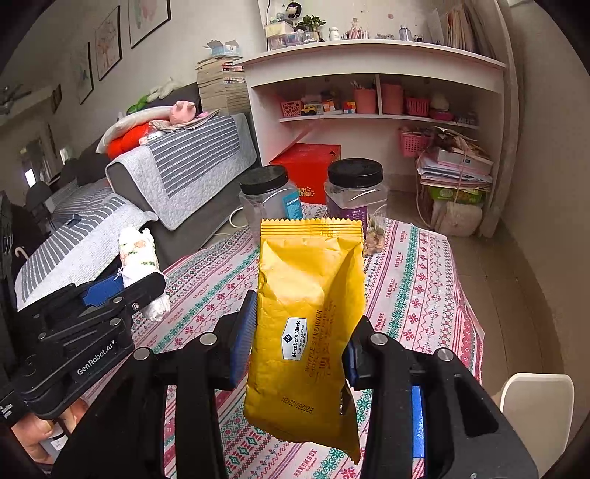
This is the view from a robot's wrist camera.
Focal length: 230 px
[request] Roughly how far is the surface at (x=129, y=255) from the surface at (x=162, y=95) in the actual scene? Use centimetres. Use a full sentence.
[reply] Taking depth into account, the surface at (x=129, y=255) and the surface at (x=162, y=95) are 143.5 cm apart.
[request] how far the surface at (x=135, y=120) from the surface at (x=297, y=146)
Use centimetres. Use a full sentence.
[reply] The surface at (x=135, y=120) and the surface at (x=297, y=146) are 82.4 cm apart.
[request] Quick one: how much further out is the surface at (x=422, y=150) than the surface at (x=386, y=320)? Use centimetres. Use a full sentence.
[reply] The surface at (x=422, y=150) sits deeper in the scene than the surface at (x=386, y=320), by 55.5 cm.
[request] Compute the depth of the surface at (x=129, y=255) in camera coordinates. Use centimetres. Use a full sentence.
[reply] The z-distance from the camera to the surface at (x=129, y=255) is 14.4 cm.
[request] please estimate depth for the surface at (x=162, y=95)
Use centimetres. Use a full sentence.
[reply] The surface at (x=162, y=95) is at a depth of 101.2 cm.
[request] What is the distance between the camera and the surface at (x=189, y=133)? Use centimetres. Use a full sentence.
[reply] Looking through the camera, the surface at (x=189, y=133) is about 75.1 cm away.
